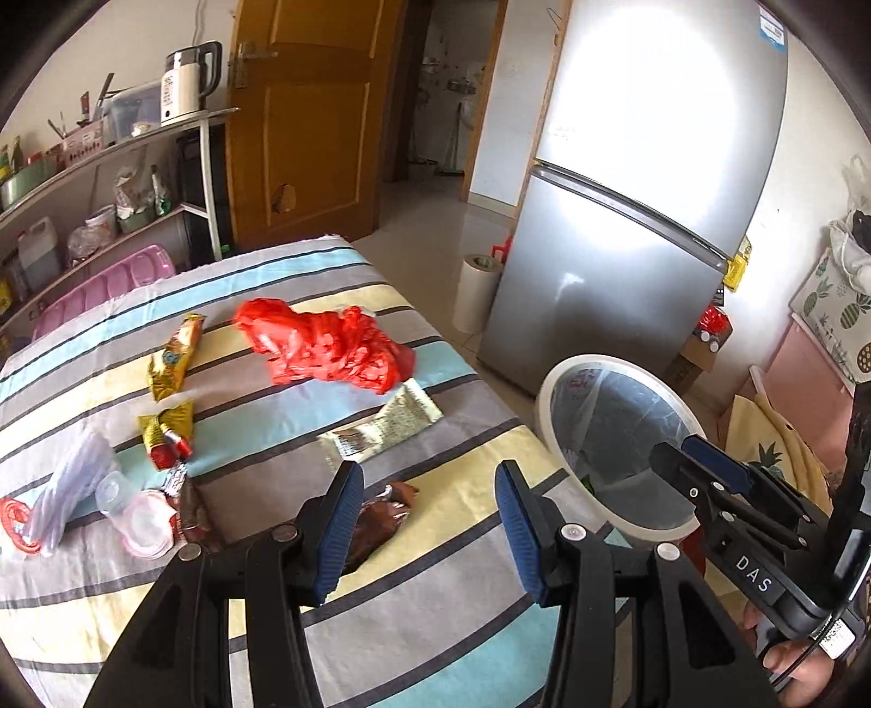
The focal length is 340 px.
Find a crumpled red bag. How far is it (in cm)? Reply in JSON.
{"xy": [326, 348], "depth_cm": 19.7}
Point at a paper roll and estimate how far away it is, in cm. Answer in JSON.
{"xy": [473, 294], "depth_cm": 102.7}
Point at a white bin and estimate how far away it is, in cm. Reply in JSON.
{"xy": [550, 392], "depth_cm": 32.3}
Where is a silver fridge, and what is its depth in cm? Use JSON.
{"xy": [625, 217], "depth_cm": 53.1}
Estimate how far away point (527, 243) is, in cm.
70.0
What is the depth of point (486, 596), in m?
0.150
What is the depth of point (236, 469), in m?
0.178
